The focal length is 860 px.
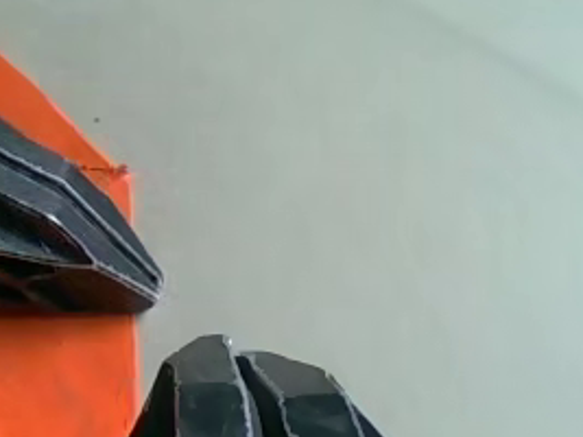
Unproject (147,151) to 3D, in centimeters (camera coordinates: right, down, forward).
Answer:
(-3.2, -1.4, 18.4)

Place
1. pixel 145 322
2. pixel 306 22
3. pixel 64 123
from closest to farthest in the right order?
pixel 145 322
pixel 64 123
pixel 306 22

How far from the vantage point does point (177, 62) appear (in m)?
0.206

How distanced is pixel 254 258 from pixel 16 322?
4.9cm

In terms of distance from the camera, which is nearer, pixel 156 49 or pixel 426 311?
pixel 426 311

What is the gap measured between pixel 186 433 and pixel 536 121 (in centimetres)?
16.7

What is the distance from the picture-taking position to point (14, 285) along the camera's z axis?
14.7 cm

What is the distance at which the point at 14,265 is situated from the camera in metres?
0.143

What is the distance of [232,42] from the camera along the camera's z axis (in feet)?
0.706

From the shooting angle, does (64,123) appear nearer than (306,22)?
Yes

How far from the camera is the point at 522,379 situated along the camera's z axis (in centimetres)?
17.0

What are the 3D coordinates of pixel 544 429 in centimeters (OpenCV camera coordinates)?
(4.7, 4.0, 16.5)

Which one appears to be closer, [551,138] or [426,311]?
[426,311]

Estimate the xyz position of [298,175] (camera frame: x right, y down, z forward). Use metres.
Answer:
(0.001, -0.009, 0.190)

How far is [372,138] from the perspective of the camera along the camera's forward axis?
7.99 inches

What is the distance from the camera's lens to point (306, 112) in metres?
0.204

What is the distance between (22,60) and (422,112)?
3.78 inches

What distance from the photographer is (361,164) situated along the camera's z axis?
196 mm

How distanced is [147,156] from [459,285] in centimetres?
7.1

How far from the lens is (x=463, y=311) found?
17.7 centimetres

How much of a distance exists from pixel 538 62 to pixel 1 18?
0.137 meters

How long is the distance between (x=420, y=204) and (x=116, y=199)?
6.6 cm

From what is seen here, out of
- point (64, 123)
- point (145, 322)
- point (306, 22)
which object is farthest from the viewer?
point (306, 22)
